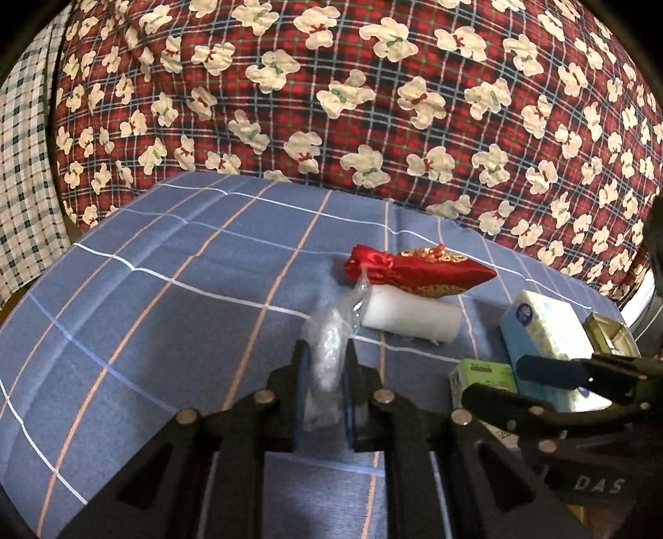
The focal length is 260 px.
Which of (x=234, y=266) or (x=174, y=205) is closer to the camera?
(x=234, y=266)

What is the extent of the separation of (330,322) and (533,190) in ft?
1.437

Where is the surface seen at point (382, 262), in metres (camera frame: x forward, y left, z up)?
(0.187, -0.044, 0.016)

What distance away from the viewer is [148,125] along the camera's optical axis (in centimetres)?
34.1

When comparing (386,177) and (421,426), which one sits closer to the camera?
(421,426)

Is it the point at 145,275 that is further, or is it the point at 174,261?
the point at 174,261

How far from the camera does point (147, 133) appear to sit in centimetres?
35.3

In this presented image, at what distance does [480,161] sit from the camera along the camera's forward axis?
0.971 feet

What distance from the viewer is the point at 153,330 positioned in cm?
14.9

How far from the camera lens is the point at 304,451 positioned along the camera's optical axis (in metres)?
0.113

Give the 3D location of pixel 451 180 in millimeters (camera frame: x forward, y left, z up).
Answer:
(332, -195, 158)

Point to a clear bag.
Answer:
(329,352)

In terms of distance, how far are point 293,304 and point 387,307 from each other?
6.9 centimetres

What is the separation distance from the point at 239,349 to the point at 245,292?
2.06 inches

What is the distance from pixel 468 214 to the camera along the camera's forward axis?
367 millimetres

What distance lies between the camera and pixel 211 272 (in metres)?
0.204

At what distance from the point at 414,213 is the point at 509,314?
0.226 metres

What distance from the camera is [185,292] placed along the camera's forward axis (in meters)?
0.182
